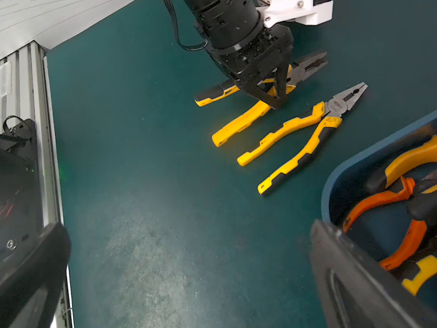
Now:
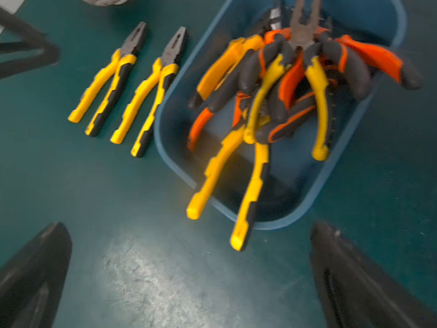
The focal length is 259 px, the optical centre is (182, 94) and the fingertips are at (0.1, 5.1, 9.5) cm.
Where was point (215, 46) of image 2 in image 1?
[418, 134]
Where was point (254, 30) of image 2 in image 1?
out of view
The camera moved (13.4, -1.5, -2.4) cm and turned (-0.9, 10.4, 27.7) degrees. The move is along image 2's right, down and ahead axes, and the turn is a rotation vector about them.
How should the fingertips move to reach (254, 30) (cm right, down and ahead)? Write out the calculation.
Same point in image 1: out of view, so can't triangulate
Depth ~ 31.6 cm
Right of the camera ~ 8.8 cm
Down from the camera ~ -7.3 cm
From the fingertips = (right, down, depth) - fingertips = (8.8, -7.3, 31.6) - (0.1, 5.1, 9.5) = (8.7, -12.4, 22.1) cm
Between the fingers? no
